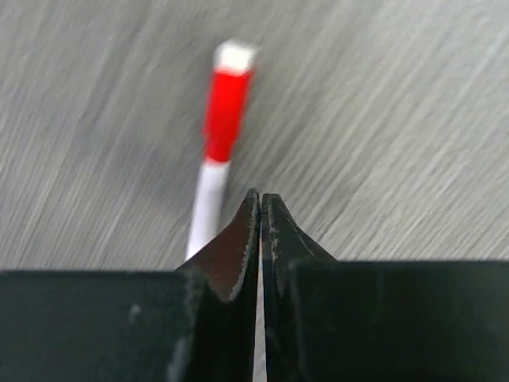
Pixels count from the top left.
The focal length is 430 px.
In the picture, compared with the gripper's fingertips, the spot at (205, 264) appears lower.
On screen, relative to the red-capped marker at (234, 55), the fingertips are lower.
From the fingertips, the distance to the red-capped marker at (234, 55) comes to 2 inches.
